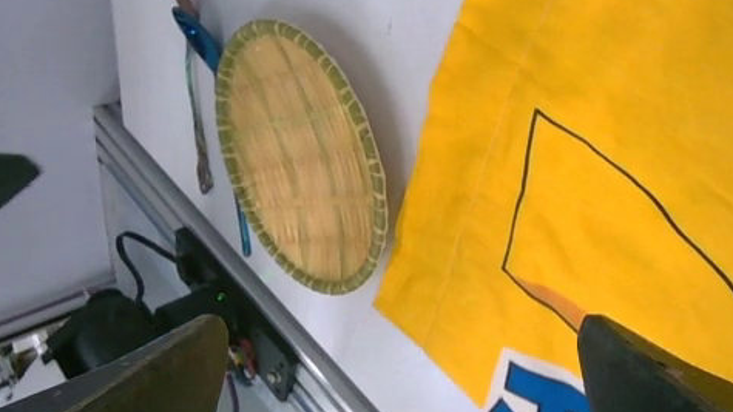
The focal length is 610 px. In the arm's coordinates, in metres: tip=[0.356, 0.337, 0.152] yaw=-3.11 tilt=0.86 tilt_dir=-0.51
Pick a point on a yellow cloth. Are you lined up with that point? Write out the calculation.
Yellow cloth: pixel (665, 147)
Where the gripper would land if lowered vertically: (648, 183)
Error right in the picture ≈ 0.005 m
Error up in the picture ≈ 0.016 m
Picture right, in the arm's axes = (cos(yaw), sin(yaw)) = (cos(-3.11), sin(-3.11)) = (-1.000, -0.032)
Picture up, in the arm's axes = (-sin(yaw), cos(yaw)) = (0.032, -1.000)
Move = error right × picture right + error up × picture up = 0.005 × (-1.000, -0.032) + 0.016 × (0.032, -1.000) = (-0.004, -0.016) m
New position = tip + move = (0.356, 0.337) + (-0.004, -0.016) = (0.352, 0.321) m
Distance to move = √((-0.004)² + (-0.016)²) = 0.016 m
Lined up (within 0.02 m)? 0.016 < 0.02, so yes
